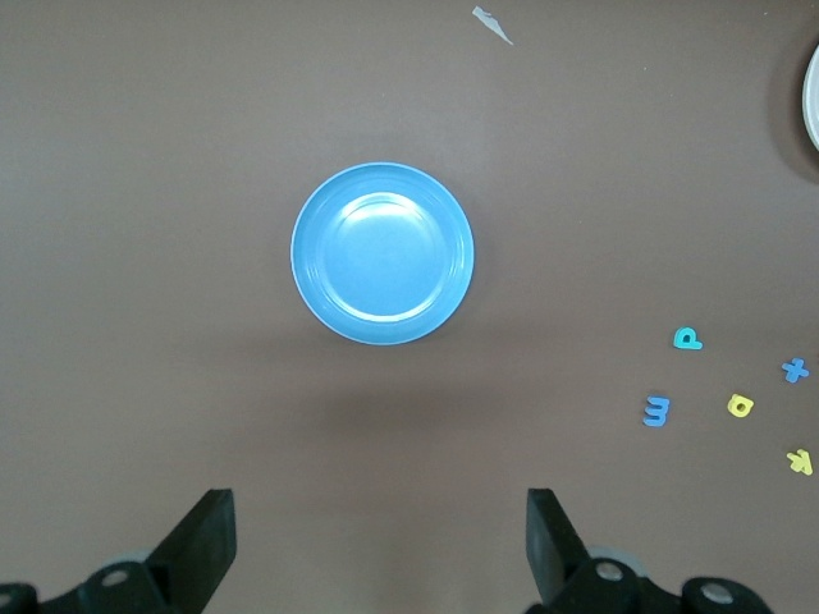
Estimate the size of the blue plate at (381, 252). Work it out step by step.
True span: about 19.7 cm
Edge pixels: (381, 163), (381, 344)
Span in the image = 344 - 163 = 181 px
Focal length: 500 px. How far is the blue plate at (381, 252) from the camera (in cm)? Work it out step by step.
Depth = focal length * true span / span in the image = 500 * 19.7 / 181 = 54.4 cm
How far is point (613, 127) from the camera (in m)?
0.54
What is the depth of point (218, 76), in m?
0.52
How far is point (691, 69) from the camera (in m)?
0.54
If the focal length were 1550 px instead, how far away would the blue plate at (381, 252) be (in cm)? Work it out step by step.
Depth = focal length * true span / span in the image = 1550 * 19.7 / 181 = 168.7 cm
